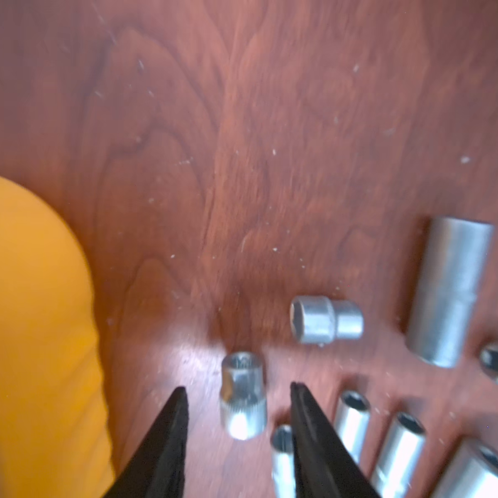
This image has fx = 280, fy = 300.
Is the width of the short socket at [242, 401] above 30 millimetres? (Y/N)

N

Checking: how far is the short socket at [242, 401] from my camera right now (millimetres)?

100 millimetres

